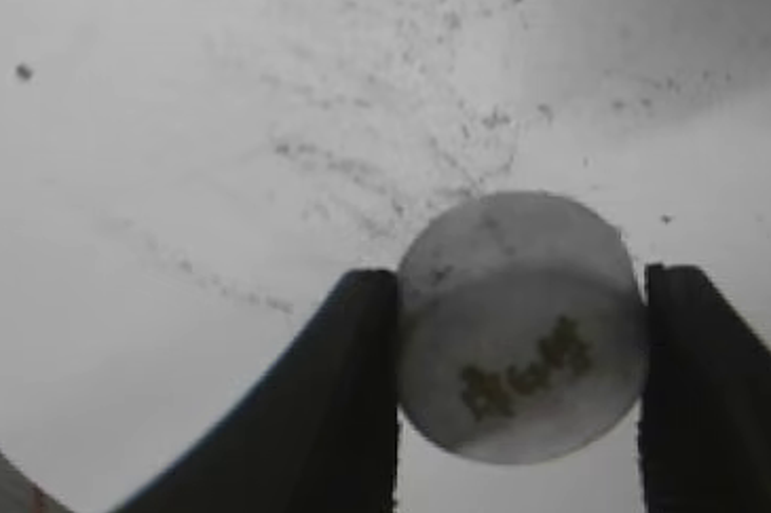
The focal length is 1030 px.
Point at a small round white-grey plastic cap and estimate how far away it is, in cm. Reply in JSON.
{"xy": [524, 353], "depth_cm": 11.4}
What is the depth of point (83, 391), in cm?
21.9
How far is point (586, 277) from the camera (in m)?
0.113
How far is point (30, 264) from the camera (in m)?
0.200
